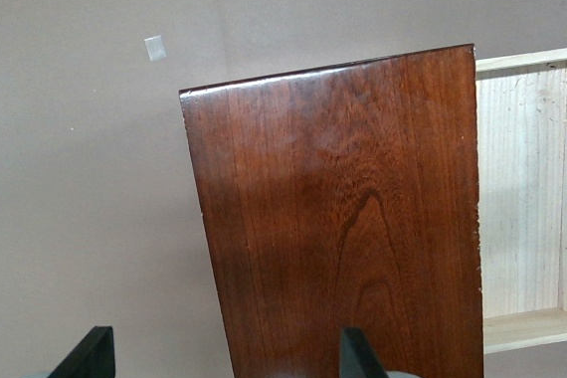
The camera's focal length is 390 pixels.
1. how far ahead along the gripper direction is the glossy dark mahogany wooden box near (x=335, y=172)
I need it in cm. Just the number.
19.1
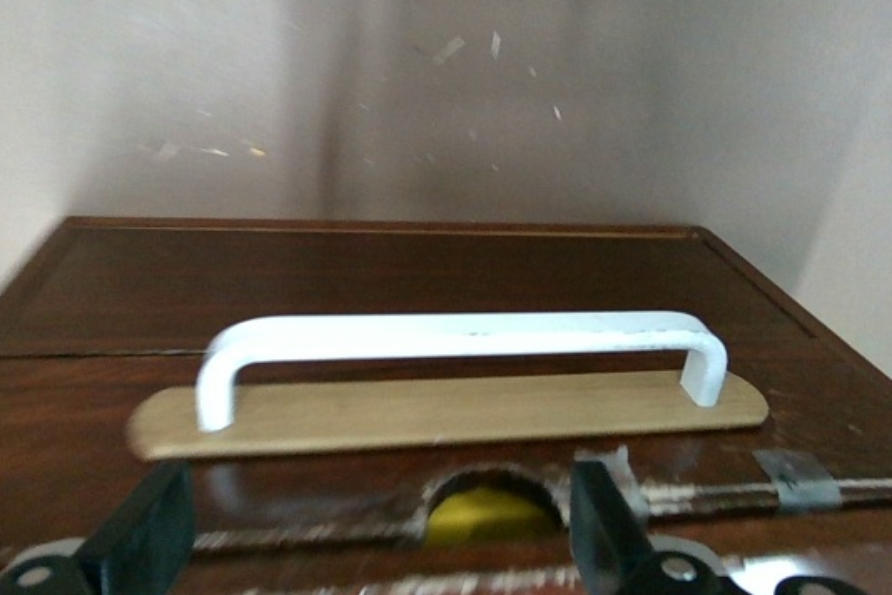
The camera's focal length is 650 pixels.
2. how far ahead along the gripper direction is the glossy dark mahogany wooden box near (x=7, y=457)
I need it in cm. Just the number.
1.6
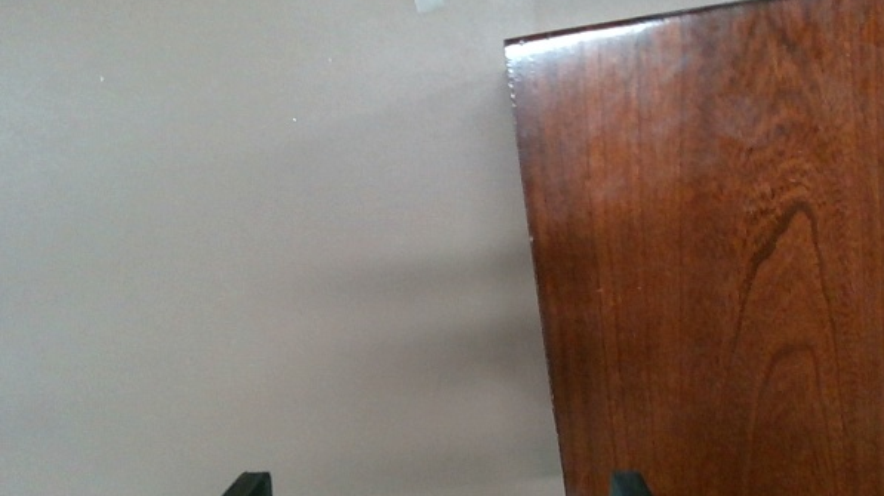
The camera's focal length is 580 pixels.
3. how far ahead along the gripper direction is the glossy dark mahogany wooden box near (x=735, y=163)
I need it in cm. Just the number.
17.3
